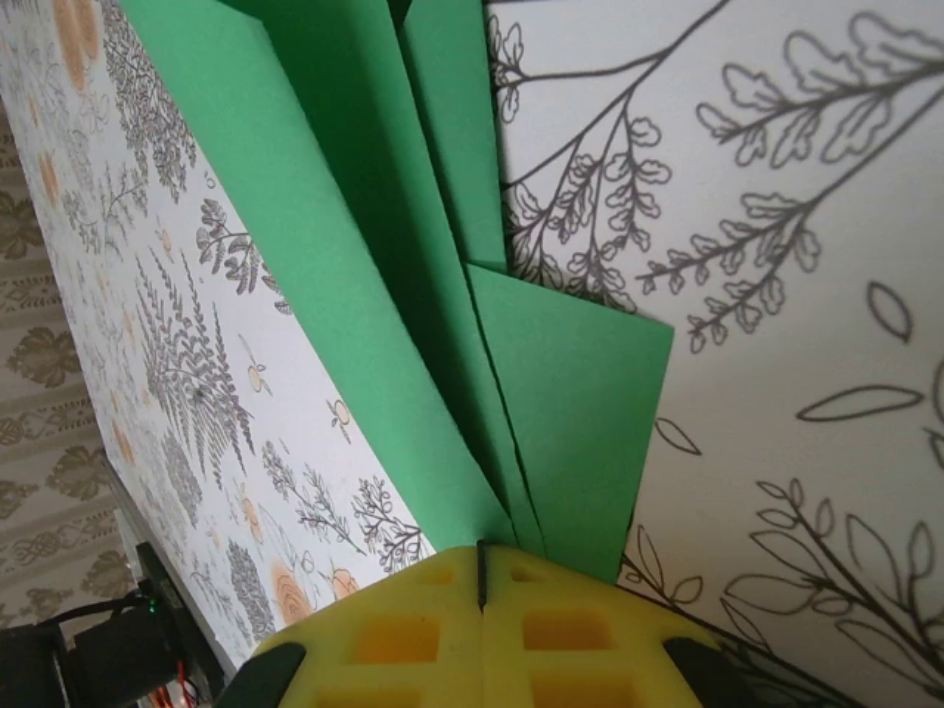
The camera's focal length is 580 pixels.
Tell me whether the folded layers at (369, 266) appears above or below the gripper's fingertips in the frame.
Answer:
Above
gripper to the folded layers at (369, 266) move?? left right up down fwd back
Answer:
Left 1.7 centimeters, up 4.8 centimeters, forward 1.2 centimeters
